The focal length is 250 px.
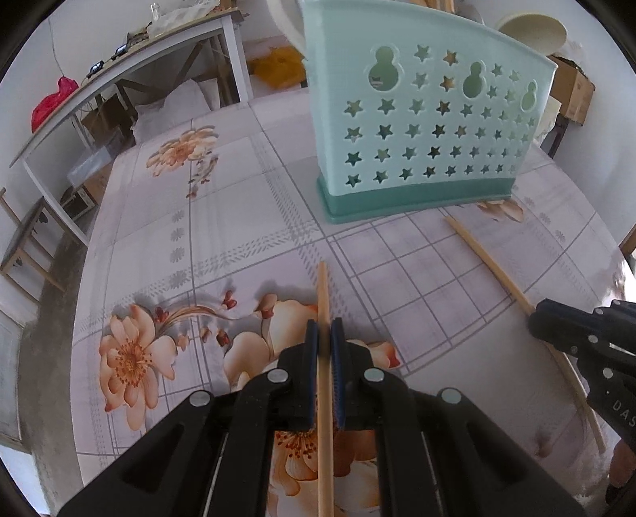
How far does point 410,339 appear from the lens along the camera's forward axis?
120 millimetres

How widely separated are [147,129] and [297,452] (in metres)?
1.368

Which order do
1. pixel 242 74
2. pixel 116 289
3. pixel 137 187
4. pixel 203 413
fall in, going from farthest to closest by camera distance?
pixel 242 74 → pixel 137 187 → pixel 116 289 → pixel 203 413

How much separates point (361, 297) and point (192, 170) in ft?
0.764

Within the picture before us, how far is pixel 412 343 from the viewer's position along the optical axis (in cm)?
11.9

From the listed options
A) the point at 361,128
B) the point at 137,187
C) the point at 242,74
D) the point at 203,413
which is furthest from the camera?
the point at 242,74

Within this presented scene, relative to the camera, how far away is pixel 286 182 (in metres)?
0.206

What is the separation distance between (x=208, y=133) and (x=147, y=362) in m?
0.299

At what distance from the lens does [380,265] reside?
149 mm

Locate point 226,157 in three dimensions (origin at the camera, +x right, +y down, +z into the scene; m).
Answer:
(-0.102, -0.113, 0.247)

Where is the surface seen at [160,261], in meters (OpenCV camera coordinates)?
(-0.125, 0.001, 0.169)

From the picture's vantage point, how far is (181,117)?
101.1cm

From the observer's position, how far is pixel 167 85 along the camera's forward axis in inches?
45.17

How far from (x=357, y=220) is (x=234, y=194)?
0.111 m

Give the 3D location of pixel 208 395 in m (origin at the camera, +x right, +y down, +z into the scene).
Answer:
(-0.034, 0.042, 0.064)

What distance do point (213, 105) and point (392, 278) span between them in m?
1.435

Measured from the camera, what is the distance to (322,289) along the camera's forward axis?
13.8 centimetres

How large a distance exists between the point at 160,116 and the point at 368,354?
55.14 inches

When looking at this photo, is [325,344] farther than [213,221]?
No

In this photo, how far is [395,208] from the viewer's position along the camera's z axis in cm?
17.0

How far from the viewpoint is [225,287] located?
0.150 m

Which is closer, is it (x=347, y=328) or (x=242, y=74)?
(x=347, y=328)

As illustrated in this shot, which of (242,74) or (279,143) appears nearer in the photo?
(279,143)
